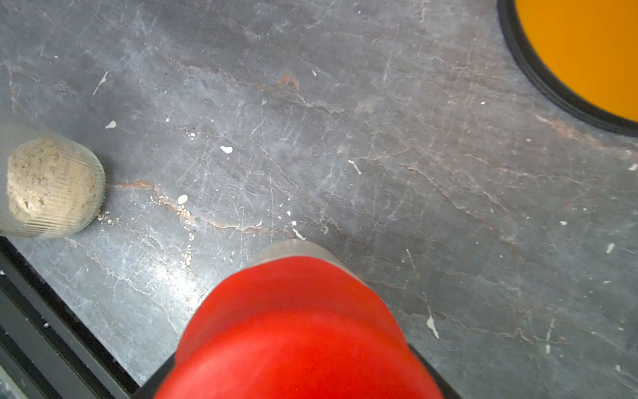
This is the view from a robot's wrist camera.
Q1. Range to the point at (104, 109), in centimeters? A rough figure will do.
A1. 23

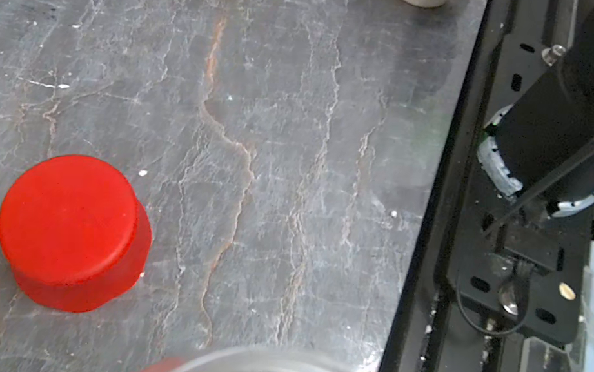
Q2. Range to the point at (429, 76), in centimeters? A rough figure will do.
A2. 33

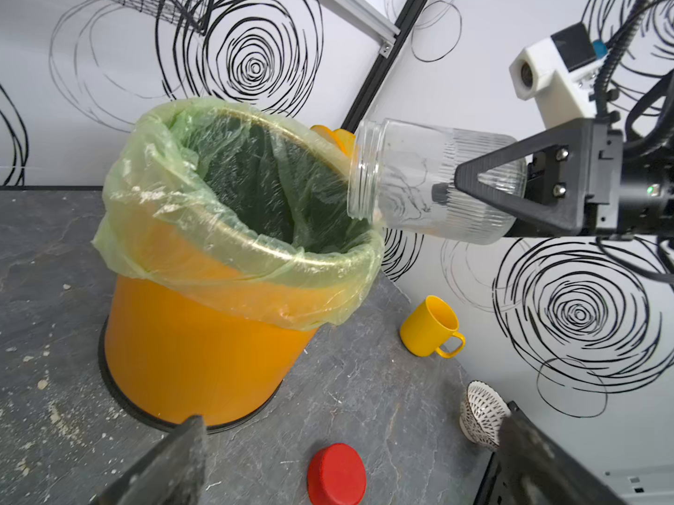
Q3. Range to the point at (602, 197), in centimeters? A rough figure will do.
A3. 19

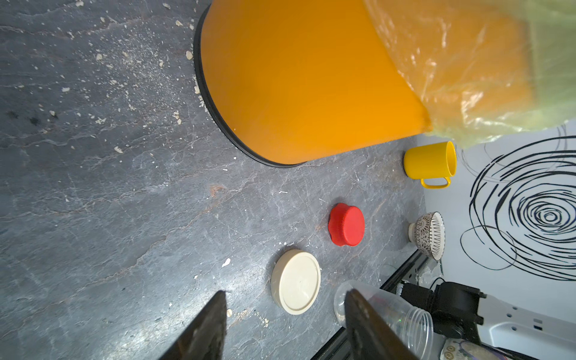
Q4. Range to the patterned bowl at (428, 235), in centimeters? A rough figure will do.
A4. 48

